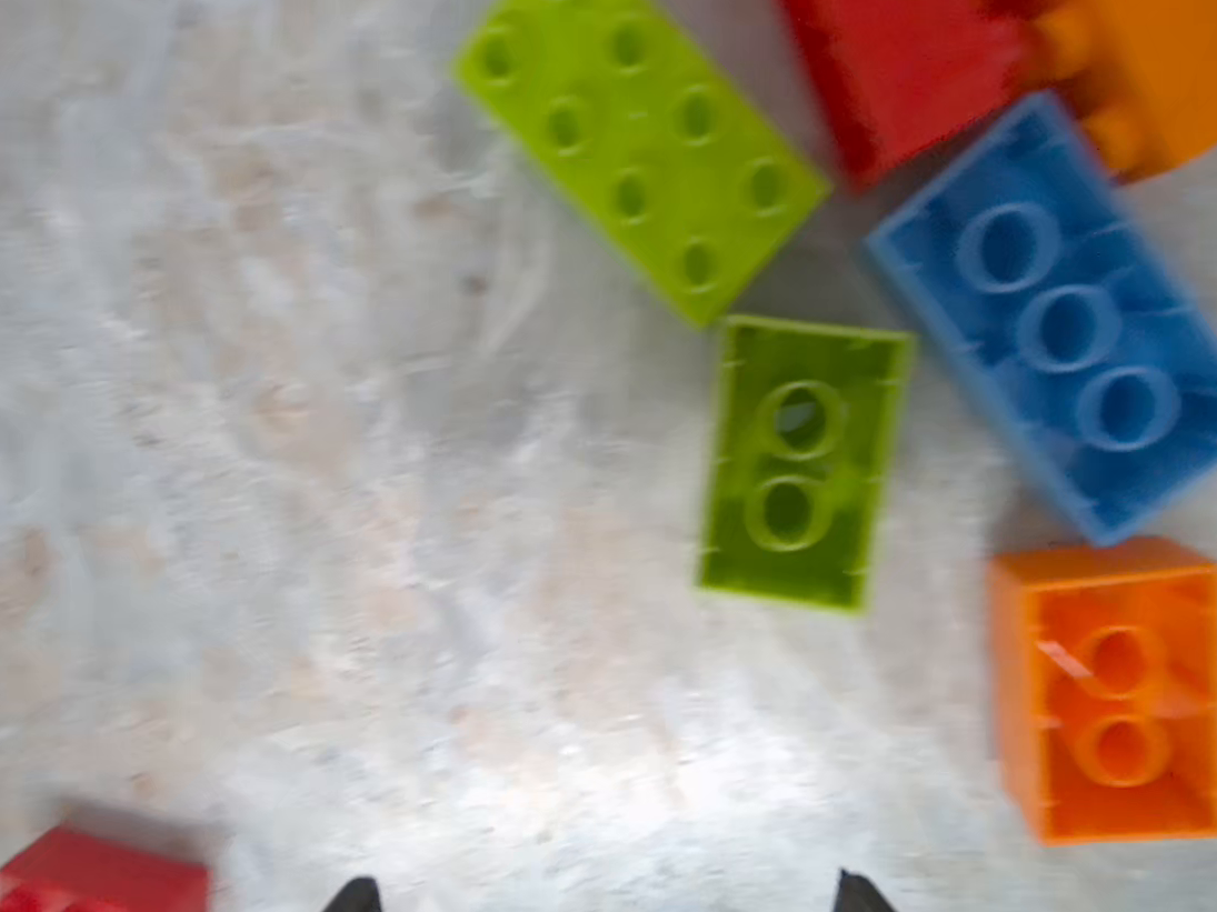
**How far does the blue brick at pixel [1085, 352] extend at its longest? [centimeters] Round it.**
6 cm.

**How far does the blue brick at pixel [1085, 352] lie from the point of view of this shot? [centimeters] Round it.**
12 cm.

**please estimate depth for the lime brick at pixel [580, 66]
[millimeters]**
129 mm.

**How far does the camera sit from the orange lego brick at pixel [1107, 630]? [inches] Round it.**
5 in.

